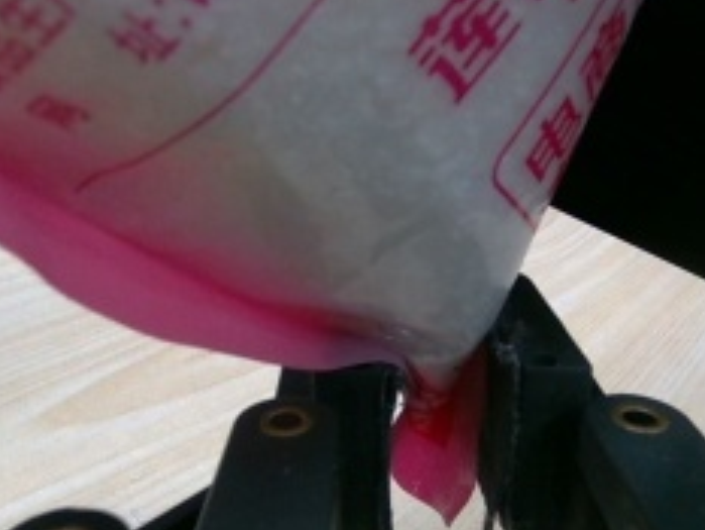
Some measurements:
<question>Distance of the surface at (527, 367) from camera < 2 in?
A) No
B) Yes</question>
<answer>A</answer>
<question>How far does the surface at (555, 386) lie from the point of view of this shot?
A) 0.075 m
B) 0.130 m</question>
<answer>A</answer>
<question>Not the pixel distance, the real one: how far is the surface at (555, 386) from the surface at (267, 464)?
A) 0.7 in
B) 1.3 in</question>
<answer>B</answer>
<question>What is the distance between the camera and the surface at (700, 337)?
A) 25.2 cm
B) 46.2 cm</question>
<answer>A</answer>
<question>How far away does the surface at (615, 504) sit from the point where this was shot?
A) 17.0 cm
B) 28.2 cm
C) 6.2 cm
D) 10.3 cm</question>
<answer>C</answer>
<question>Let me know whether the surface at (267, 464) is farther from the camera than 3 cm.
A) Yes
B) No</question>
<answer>A</answer>
